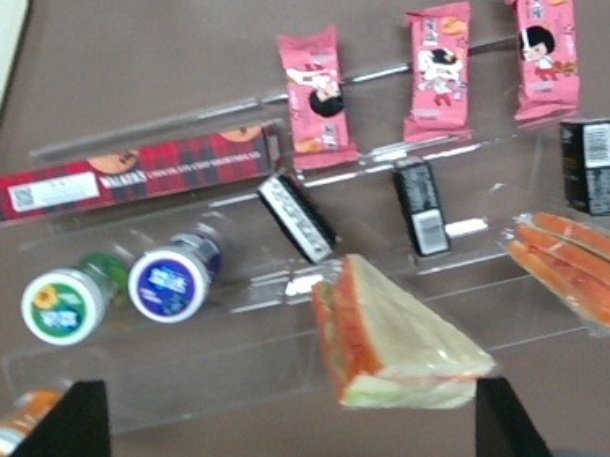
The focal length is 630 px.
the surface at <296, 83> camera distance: 54.1 cm
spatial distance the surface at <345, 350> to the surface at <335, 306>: 4.4 cm
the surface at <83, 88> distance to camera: 62.2 cm
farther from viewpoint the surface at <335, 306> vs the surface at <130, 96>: The surface at <130, 96>
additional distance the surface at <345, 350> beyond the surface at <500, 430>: 28.8 cm
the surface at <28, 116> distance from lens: 63.1 cm
